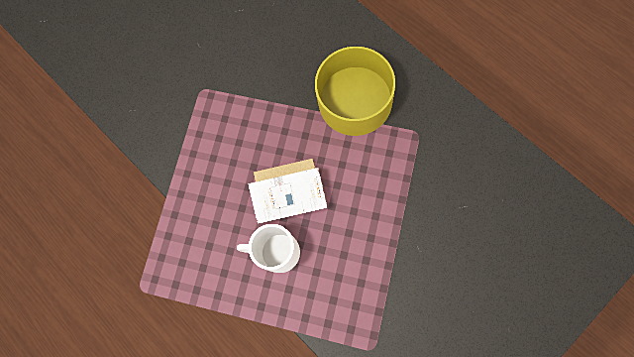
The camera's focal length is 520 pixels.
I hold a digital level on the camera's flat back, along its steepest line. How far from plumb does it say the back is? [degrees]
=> ~76 degrees
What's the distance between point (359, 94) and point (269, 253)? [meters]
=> ~0.362 m
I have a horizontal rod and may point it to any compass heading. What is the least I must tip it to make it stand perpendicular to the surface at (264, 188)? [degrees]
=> ~74 degrees
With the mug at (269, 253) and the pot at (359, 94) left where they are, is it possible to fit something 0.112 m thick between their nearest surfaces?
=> Yes
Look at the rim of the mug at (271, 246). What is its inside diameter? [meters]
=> ~0.069 m
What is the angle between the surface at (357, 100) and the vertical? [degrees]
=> ~90 degrees
